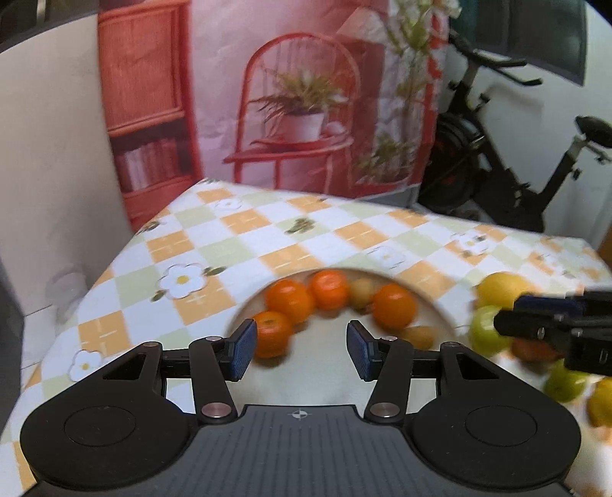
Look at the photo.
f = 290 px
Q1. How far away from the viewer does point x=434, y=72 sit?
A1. Relative to the camera, point x=434, y=72 sits at a depth of 36.2 inches.

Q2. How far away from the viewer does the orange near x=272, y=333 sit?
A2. Relative to the camera, the orange near x=272, y=333 sits at a depth of 8.2 inches.

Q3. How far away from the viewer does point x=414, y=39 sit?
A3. Relative to the camera, point x=414, y=39 sits at a depth of 30.6 inches.

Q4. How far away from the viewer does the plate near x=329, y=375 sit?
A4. Relative to the camera, the plate near x=329, y=375 sits at a depth of 8.3 inches.

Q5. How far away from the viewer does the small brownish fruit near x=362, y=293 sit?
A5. Relative to the camera, the small brownish fruit near x=362, y=293 sits at a depth of 10.0 inches.

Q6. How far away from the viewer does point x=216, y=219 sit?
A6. Relative to the camera, point x=216, y=219 sits at a depth of 15.5 inches.

